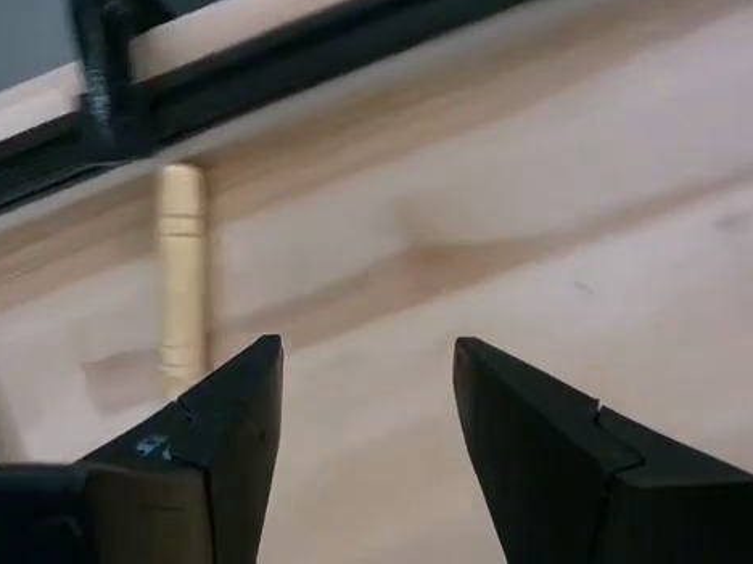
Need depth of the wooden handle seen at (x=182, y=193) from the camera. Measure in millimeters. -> 201
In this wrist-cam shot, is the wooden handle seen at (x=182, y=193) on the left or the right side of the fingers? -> left
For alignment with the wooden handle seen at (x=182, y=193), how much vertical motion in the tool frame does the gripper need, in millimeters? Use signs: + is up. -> 18
